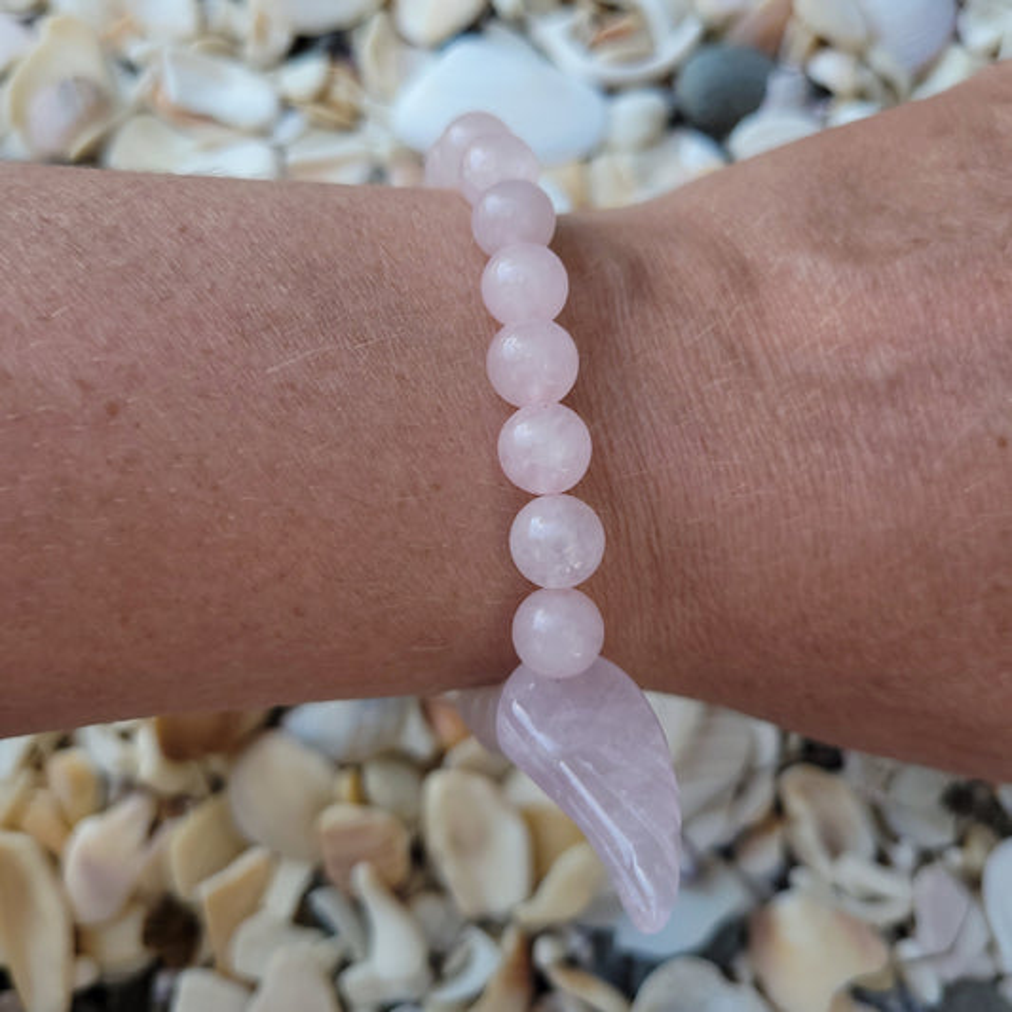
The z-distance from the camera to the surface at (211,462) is 0.17 m.
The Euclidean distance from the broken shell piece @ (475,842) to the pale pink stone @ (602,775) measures 0.05 m.
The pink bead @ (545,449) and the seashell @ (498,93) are 0.09 m apart.
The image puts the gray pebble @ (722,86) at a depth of 0.25 m.
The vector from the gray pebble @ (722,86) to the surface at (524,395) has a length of 0.09 m.
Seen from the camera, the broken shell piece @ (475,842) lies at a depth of 0.22 m.
